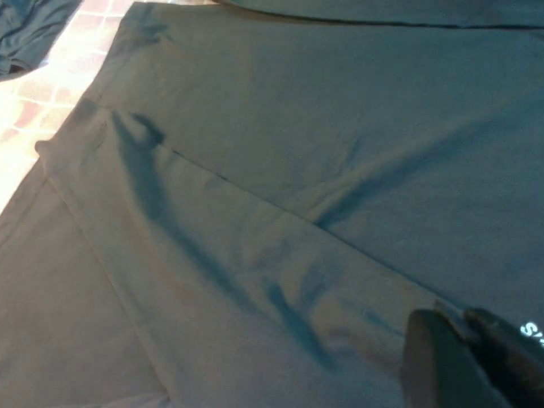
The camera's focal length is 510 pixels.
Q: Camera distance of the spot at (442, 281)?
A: 14.0 inches
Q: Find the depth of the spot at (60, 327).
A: 16.3 inches
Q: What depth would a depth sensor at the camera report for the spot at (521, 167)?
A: 15.2 inches
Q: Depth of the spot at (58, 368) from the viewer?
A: 15.6 inches
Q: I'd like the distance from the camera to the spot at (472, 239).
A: 14.4 inches
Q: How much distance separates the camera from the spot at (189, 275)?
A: 16.0 inches
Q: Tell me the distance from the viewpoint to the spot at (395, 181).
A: 16.0 inches
